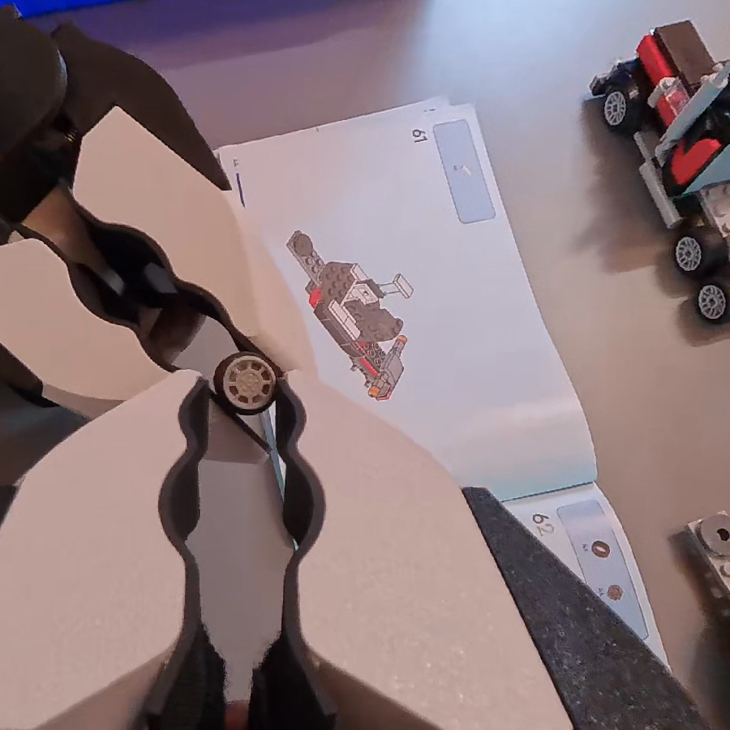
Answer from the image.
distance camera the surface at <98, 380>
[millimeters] 145 millimeters
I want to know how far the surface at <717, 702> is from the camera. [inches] 10.3 inches
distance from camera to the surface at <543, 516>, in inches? 10.9 inches
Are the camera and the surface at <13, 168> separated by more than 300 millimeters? nope
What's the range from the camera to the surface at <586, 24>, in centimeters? 37.8 centimeters
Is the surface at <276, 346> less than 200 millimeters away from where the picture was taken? yep
